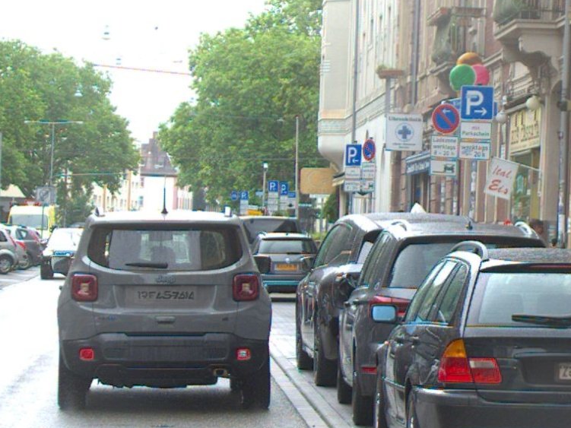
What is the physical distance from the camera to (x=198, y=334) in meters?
20.9

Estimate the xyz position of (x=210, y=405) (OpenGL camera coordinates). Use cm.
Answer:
(-62, -158, -2151)

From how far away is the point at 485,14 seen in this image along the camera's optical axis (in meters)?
48.9

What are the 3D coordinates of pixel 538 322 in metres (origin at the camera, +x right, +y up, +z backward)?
(1.40, -0.60, -14.42)

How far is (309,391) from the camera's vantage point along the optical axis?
78.2 ft

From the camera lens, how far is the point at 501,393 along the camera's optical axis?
563 inches

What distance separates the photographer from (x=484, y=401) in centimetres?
1426

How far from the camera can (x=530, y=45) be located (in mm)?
39309

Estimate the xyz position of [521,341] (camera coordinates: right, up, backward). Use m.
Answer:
(1.30, -0.70, -14.35)

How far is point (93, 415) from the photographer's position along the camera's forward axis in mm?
20535

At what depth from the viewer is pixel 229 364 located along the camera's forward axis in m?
21.0

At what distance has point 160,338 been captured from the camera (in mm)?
20893
